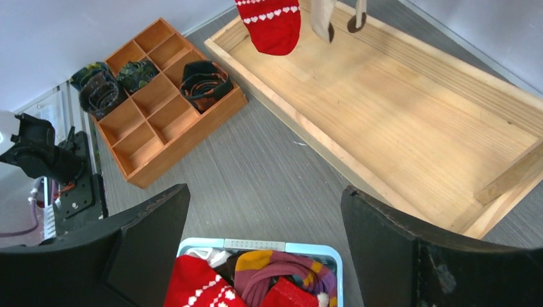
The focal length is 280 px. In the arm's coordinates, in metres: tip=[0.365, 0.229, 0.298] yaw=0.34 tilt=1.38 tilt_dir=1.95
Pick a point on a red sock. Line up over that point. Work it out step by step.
Red sock: at (270, 16)
Where the gripper would land: (302, 252)
Error right in the image ≈ -0.010 m
Error up in the image ≈ 0.268 m
Image right, in the arm's axes = (cos(yaw), sin(yaw)) = (cos(0.34), sin(0.34)) = (0.943, 0.333)
Image up, in the arm's axes = (-sin(yaw), cos(yaw)) = (-0.333, 0.943)
Move = error right × image right + error up × image up = -0.010 × (0.943, 0.333) + 0.268 × (-0.333, 0.943) = (-0.099, 0.249) m
Goal = tip + move = (0.365, 0.229) + (-0.099, 0.249) = (0.266, 0.478) m
Length of the move = √((-0.099)² + 0.249²) = 0.268 m
Already lined up (within 0.02 m)? 0.268 ≥ 0.02, so no
